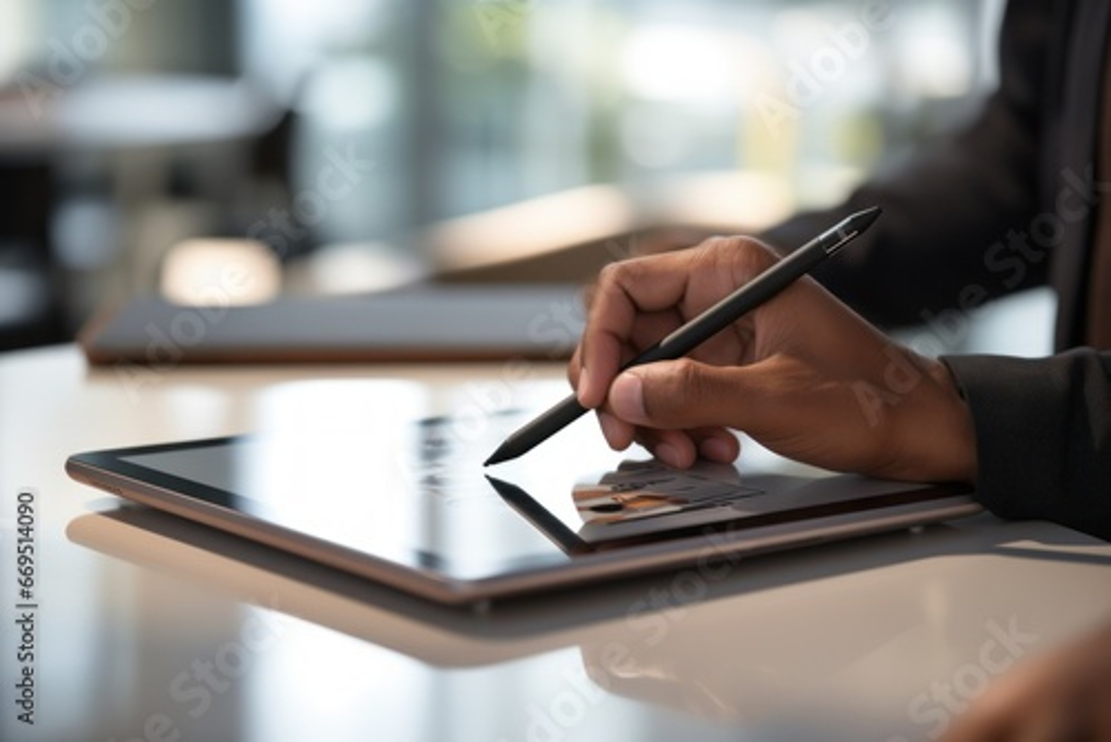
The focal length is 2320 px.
nearer item, point <207, 361> vs the tablet @ <501, 509> = The tablet @ <501, 509>
depth reading for point <725, 585> = 65.2cm
estimated depth of the stylus @ <701, 327> = 75.6cm
straight-line distance the tablet @ <501, 509> to the stylus @ <701, 327> = 11.0cm
camera-to-point <883, 418> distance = 72.8cm
